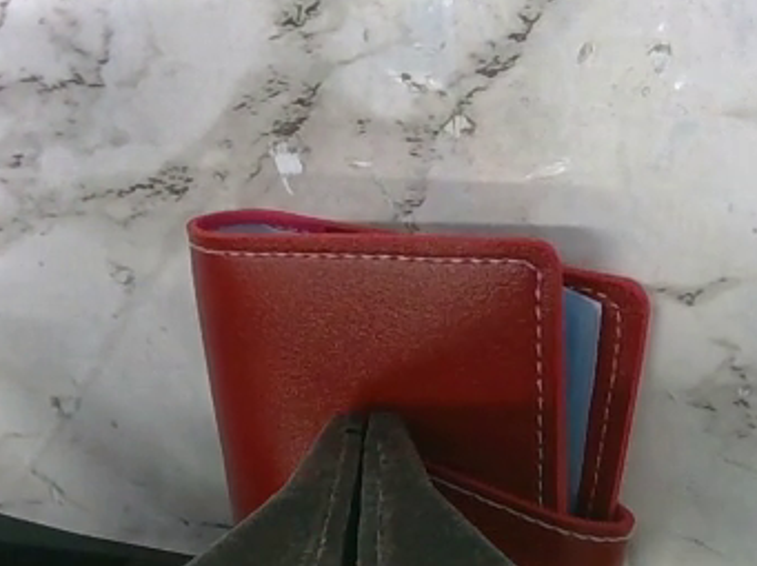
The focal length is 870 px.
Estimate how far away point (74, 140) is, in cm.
18.1
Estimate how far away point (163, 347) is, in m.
0.19
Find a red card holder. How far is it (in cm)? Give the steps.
Pixel: (329, 318)
Edges: (209, 375), (630, 421)
Size in pixels = sqrt((630 - 209)^2 + (421 - 375)^2) = 424 px
Actual size: about 7.6 cm
Distance from the camera = focal length * actual size / size in pixels = 870 * 7.6 / 424 = 15.6 cm
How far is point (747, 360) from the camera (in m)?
0.13
